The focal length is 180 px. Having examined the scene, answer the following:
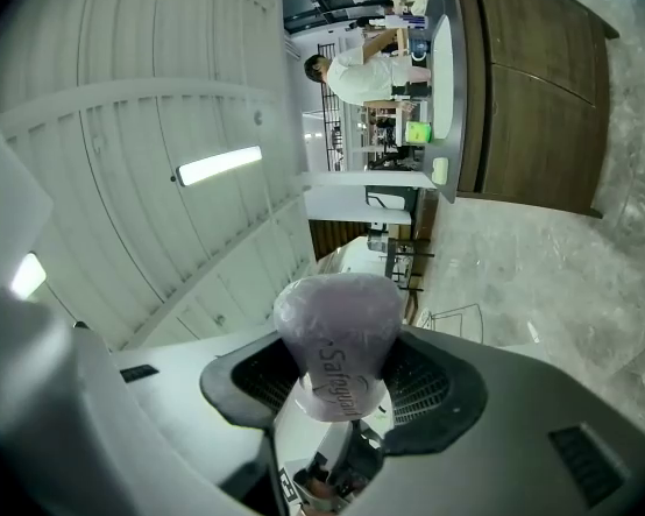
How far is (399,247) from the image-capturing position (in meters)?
3.424

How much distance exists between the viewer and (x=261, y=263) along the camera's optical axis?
2.957 m

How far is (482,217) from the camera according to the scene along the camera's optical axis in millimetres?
1188

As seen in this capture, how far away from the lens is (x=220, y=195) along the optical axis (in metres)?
1.959

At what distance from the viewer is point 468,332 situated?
1333mm

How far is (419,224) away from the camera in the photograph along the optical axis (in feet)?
9.404

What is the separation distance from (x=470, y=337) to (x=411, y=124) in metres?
1.822

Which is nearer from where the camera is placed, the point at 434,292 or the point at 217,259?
the point at 217,259

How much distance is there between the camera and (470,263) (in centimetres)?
141.6

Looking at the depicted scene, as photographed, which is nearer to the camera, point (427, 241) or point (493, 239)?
point (493, 239)

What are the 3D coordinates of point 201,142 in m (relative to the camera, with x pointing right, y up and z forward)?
(-1.363, 1.211, 1.514)

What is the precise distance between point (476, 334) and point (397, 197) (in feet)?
8.804

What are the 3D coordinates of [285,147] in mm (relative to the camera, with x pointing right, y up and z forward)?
(-706, 1976, 2807)

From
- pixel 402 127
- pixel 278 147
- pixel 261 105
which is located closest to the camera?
pixel 402 127

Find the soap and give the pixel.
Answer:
[337, 341]

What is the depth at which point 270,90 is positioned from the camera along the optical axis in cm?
205.7

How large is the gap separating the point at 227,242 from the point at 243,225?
1.236ft

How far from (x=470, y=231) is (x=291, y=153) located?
303.2 centimetres
